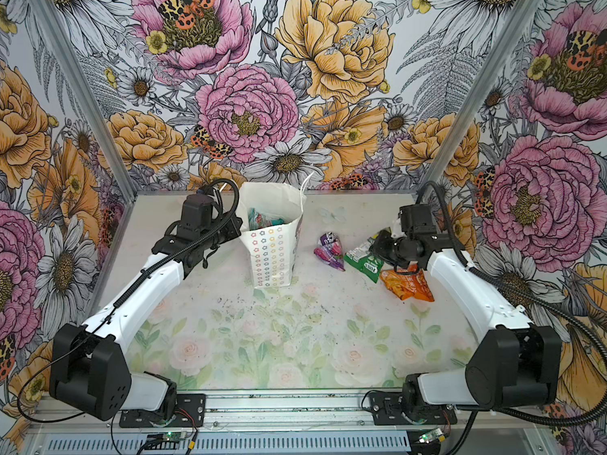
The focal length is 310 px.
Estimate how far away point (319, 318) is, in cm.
90.9
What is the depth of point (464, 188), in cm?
103.9
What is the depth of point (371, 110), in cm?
100.7
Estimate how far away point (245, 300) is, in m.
0.945
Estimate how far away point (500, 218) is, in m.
0.883
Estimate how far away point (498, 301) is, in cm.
47.9
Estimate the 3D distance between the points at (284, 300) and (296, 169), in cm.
51.0
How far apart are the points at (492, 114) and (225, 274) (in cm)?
94.6
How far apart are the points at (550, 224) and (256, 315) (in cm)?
77.6
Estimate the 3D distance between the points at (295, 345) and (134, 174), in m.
0.871
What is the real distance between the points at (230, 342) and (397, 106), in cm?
89.7
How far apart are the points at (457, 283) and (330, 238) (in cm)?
52.0
